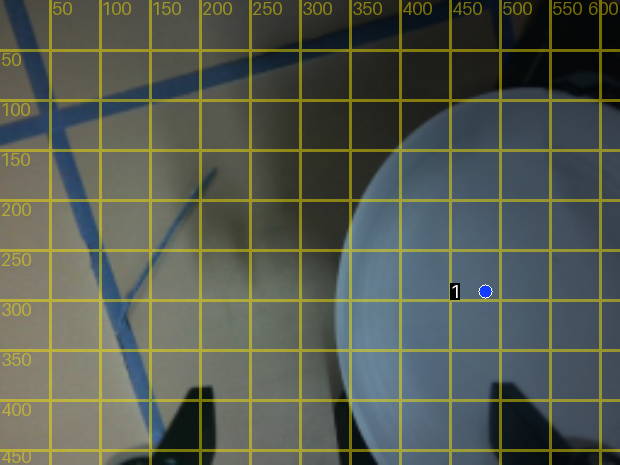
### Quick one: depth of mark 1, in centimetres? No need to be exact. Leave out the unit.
22

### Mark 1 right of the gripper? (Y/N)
Y.

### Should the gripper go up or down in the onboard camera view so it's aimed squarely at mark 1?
up

